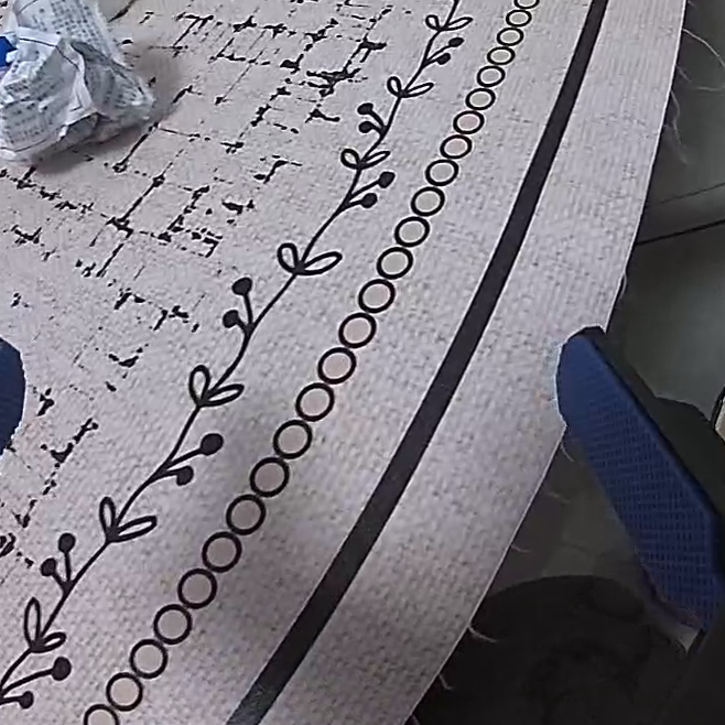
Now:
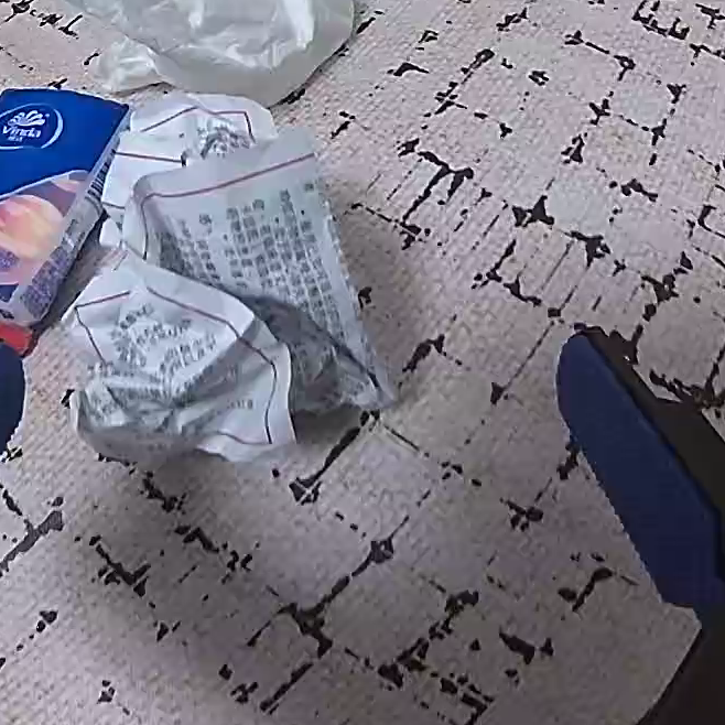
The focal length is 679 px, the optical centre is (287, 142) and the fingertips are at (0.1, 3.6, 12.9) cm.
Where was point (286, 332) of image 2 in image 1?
[83, 54]
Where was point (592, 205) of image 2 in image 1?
[278, 12]
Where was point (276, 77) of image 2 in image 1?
[105, 0]
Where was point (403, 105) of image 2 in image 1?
[180, 0]
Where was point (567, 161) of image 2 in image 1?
out of view
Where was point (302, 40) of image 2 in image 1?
out of view
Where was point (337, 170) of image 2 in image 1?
[142, 37]
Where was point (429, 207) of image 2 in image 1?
[188, 37]
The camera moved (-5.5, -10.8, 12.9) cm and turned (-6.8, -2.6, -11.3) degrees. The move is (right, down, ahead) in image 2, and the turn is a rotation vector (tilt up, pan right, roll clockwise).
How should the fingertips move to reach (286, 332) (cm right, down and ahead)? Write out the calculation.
In image 1: (83, 54)
Lens distortion: small
Corrected for the turn = (83, 54) rotated by (6.8, 2.6, 11.3) degrees = (141, -64)
Shift in y = -64 − 332 = -396 px
Pixels from centre = -64 − 142 = -206 px
Depth = (focal length × move down − pixels from centre × move ahead) / shift = (679 × (-10.8) − (-206) × 12.9) / (-396) = (-7333.2 − (-2657.4)) / (-396) = -4675.8 / (-396) = 11.8 cm
Right of the camera = (x − centre x) × depth / focal length = (286 − 287) × 11.8 / 679 = 0.0 cm
Down from the camera = (y − centre y) × depth / focal length = (332 − 142) × 11.8 / 679 = 3.3 cm
Offset = (right, down, depth) − fingertips = (0.0, 3.3, 11.8) − (0.1, 3.6, 12.9) = (-0.1, -0.3, -1.1) cm
Between the fingers? yes
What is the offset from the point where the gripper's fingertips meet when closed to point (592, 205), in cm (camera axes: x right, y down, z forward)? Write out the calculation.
In image 1: (278, 12)
Lens distortion: large, but it has little effect on this depth
Corrected for the turn = (278, 12) rotated by (6.8, 2.6, 11.3) degrees = (343, -70)
Shift in y = -70 − 205 = -275 px
Pixels from centre = -70 − 142 = -212 px
Depth = (focal length × move down − pixels from centre × move ahead) / shift = (679 × (-10.8) − (-212) × 12.9) / (-275) = (-7333.2 − (-2734.8)) / (-275) = -4598.4 / (-275) = 16.7 cm
Right of the camera ≈ 8.1 cm
Down from the camera ≈ 1.7 cm
Offset = (right, down, depth) − fingertips = (8.1, 1.7, 16.7) − (0.1, 3.6, 12.9) = (8.0, -1.9, 3.8) cm
Between the fingers? no
